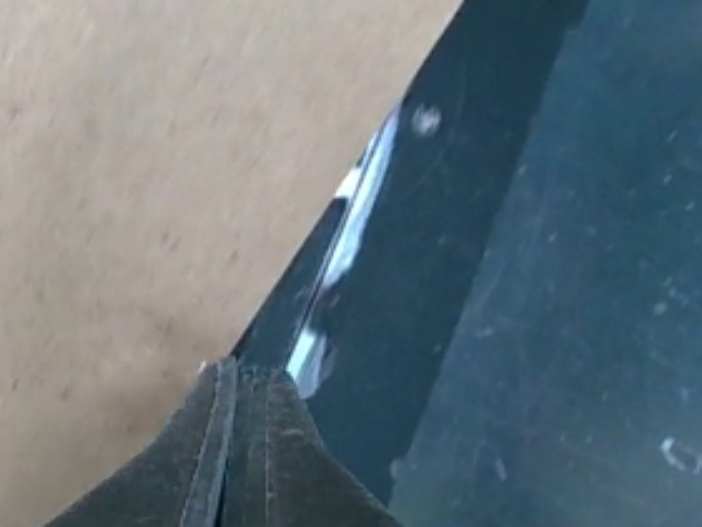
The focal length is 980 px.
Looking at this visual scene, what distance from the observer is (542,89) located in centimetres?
41.9

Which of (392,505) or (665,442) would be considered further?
(665,442)

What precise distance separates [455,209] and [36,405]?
10.97 inches

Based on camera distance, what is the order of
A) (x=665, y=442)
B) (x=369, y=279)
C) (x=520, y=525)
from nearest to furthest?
(x=369, y=279)
(x=520, y=525)
(x=665, y=442)

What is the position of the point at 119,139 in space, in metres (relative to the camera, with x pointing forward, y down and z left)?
(0.138, -0.018, 0.033)

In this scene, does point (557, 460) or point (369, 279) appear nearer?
point (369, 279)

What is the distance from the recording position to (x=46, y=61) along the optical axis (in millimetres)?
132

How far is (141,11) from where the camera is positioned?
0.446 ft

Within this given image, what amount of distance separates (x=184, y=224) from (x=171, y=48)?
2.6 cm

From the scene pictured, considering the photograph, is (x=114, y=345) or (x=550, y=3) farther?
(x=550, y=3)

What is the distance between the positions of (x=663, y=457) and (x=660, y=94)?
163 millimetres

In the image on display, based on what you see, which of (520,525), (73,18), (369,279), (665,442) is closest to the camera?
(73,18)

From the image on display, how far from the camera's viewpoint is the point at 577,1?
0.43m

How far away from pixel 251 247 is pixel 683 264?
34.5 centimetres

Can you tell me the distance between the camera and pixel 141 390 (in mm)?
147

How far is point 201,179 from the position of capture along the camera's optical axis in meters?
0.14

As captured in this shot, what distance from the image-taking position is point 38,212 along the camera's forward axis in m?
0.14

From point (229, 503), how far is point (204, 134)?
67 mm

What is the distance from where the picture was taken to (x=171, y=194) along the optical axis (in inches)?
5.63

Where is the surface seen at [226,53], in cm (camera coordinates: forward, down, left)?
(14.2, -3.0, 1.8)

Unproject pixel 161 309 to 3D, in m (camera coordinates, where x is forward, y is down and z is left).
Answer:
(0.146, 0.007, 0.029)

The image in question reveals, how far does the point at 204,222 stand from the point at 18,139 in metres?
0.03

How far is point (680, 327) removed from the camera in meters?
0.45
